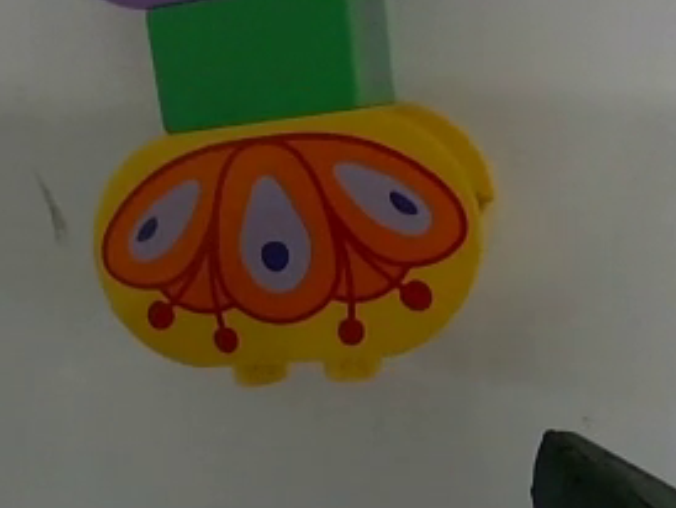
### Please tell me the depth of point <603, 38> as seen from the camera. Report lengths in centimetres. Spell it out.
seventeen centimetres

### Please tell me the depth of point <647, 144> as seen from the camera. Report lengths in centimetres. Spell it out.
seventeen centimetres

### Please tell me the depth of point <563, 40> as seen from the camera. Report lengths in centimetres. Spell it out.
seventeen centimetres

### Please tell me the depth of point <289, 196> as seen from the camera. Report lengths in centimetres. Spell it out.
fifteen centimetres

